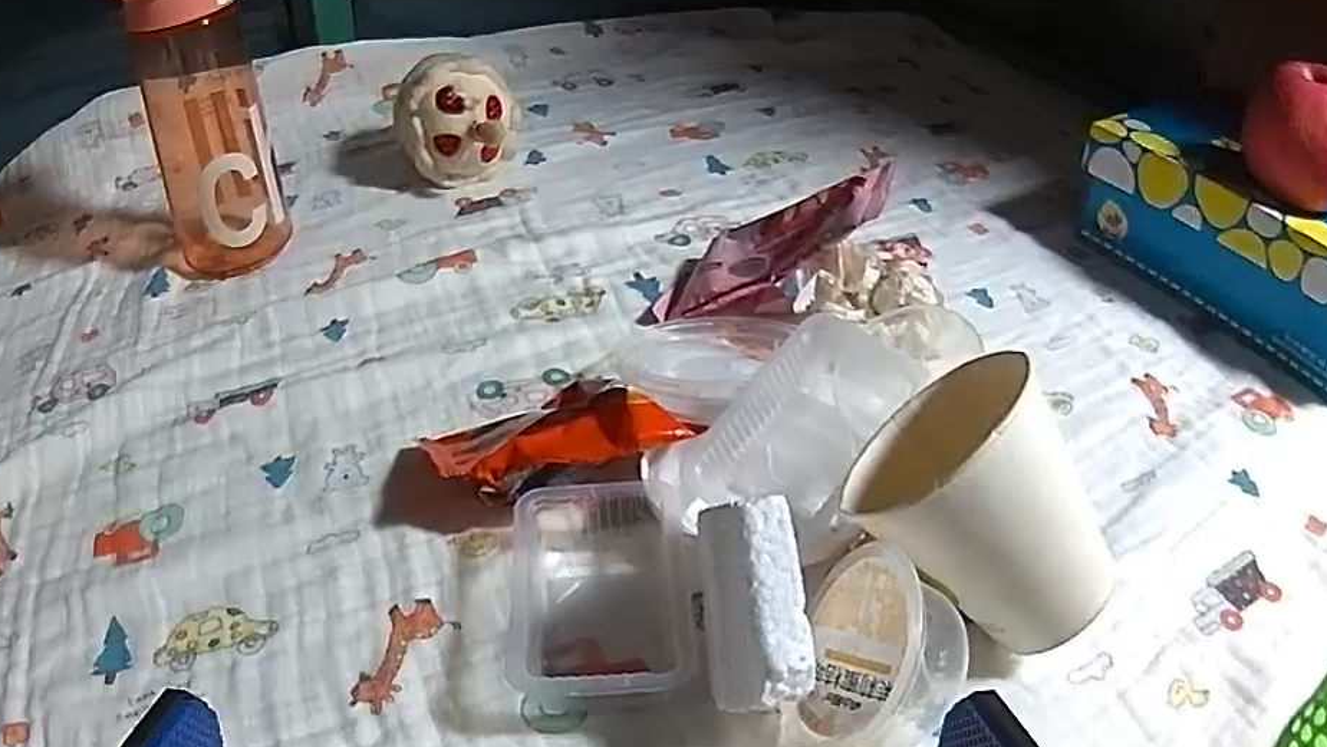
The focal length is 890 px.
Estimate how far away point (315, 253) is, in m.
0.517
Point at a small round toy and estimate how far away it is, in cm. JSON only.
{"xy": [451, 114], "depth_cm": 52.8}
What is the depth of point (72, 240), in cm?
56.0
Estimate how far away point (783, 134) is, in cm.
62.0
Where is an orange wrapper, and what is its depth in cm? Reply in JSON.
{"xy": [595, 424], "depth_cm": 34.2}
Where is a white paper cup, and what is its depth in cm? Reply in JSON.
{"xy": [971, 483], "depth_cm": 23.9}
